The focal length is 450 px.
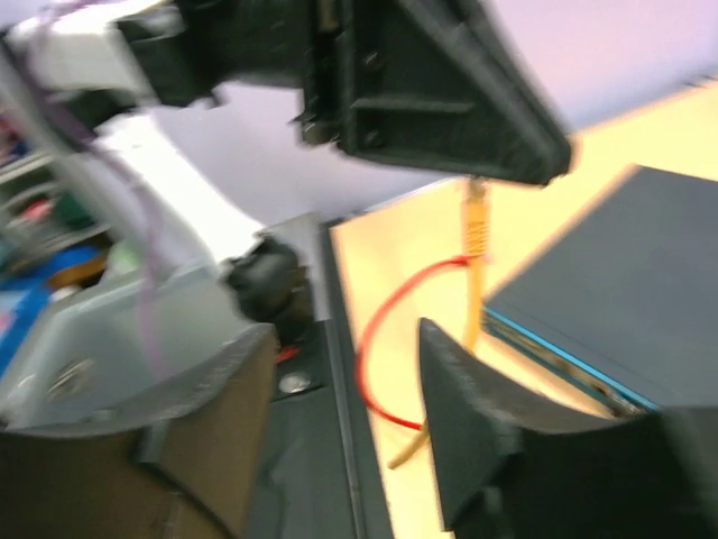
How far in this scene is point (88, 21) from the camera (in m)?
0.328

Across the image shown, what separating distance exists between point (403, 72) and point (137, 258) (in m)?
0.734

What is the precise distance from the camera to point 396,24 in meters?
0.165

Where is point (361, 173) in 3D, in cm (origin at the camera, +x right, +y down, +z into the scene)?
(0.1, -17.3, 77.7)

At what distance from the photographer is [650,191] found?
0.504 m

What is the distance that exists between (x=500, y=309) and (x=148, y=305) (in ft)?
1.989

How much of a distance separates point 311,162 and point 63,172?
0.373 metres

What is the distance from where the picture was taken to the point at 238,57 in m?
0.239

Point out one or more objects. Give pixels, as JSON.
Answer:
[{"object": "yellow cable", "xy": [476, 230]}]

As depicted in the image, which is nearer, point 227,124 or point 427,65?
point 427,65

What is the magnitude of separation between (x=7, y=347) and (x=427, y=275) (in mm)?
1726

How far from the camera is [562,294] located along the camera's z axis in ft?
1.449

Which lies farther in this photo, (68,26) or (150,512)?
(68,26)

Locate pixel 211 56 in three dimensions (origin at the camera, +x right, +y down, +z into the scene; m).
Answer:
(-0.088, -0.127, 0.259)

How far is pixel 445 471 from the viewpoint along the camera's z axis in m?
0.085

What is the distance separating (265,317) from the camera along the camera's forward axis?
51.0 centimetres

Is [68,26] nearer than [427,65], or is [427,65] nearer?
[427,65]

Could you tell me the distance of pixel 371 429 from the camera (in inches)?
17.68
